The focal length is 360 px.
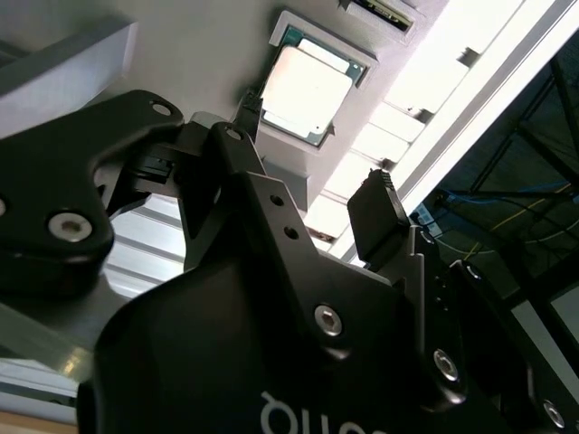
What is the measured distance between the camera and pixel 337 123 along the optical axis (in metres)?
0.223

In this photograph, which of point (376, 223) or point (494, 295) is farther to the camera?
point (376, 223)

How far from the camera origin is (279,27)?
18.0 cm

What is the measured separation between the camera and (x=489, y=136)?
1106mm

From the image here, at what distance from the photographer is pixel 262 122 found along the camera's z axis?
0.701 ft

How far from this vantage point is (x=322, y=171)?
247mm

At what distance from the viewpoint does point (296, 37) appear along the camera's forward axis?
7.17 inches

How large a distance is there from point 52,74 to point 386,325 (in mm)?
143

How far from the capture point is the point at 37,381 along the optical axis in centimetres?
46.0

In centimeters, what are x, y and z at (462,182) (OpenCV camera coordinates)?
(59.3, -11.4, 120.8)

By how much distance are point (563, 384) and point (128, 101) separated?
0.466ft

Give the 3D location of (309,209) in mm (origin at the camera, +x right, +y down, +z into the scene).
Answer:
(17, -5, 275)

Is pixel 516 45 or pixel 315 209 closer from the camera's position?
pixel 516 45

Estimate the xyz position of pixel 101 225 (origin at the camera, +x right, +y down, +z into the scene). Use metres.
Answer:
(-0.034, 0.002, 0.066)

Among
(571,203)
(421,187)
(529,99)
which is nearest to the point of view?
(421,187)

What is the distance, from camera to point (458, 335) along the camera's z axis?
0.085 meters

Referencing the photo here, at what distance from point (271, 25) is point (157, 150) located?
4.92 inches

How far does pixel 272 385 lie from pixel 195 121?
9.1 centimetres

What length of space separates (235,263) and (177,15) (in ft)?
0.543

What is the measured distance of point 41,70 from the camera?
12.7cm

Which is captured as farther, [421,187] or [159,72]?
[421,187]

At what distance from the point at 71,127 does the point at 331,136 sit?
158 millimetres

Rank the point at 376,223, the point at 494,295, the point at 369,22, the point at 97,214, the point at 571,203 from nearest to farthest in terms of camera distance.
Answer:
1. the point at 97,214
2. the point at 494,295
3. the point at 376,223
4. the point at 369,22
5. the point at 571,203
